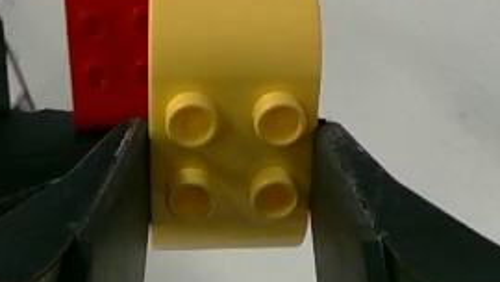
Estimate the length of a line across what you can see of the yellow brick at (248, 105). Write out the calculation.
Physical size ≈ 3.1 cm
Edge pixels: (150, 105), (317, 105)
Size in pixels = 317 − 150 = 167 px
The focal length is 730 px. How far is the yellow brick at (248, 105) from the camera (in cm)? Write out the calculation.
Distance from the camera = focal length × physical size / size in pixels = 730 × 3.1 / 167 = 13.6 cm
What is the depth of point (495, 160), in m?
0.355
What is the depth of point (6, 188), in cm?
22.8
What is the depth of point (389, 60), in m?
0.415
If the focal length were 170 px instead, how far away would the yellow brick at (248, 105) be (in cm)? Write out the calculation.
Distance from the camera = focal length × physical size / size in pixels = 170 × 3.1 / 167 = 3.2 cm
